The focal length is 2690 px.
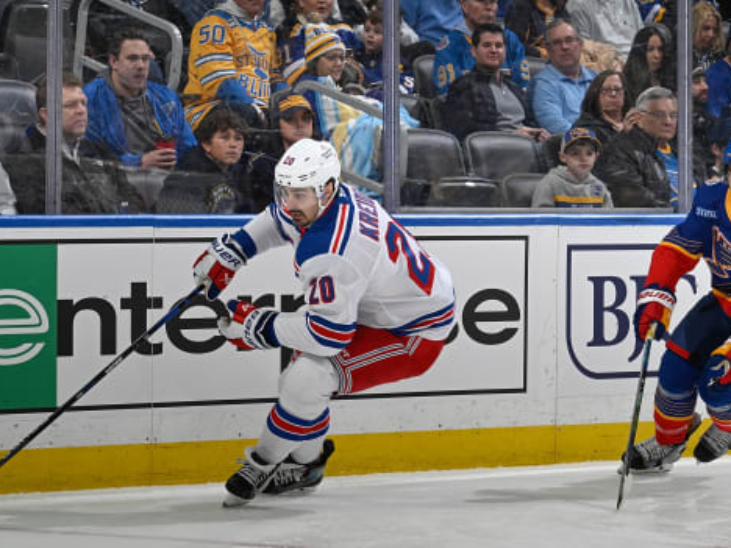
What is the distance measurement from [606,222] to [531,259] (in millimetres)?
410

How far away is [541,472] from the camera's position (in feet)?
32.5

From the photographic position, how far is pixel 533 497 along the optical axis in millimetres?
9003

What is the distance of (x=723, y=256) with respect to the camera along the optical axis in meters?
9.16

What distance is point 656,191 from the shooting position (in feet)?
34.5

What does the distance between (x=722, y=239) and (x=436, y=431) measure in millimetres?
1358

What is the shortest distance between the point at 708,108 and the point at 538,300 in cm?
124

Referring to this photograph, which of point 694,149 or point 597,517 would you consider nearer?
point 597,517

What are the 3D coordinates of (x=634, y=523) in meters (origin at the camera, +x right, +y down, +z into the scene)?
(0.82, 0.76, 8.20)

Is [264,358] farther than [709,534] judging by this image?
Yes

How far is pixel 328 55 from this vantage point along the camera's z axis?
31.7ft

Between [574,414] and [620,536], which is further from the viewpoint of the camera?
[574,414]

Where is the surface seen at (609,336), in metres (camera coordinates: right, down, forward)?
(0.93, 0.24, 10.25)

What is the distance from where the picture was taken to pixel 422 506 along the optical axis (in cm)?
865

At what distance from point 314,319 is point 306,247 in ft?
0.72

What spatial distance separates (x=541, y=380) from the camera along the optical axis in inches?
394

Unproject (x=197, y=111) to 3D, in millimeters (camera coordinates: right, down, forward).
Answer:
(-580, -561, 9279)

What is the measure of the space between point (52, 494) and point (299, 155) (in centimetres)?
153

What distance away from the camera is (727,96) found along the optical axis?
1075 cm

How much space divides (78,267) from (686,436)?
2.30m

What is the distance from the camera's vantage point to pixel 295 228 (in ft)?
28.3
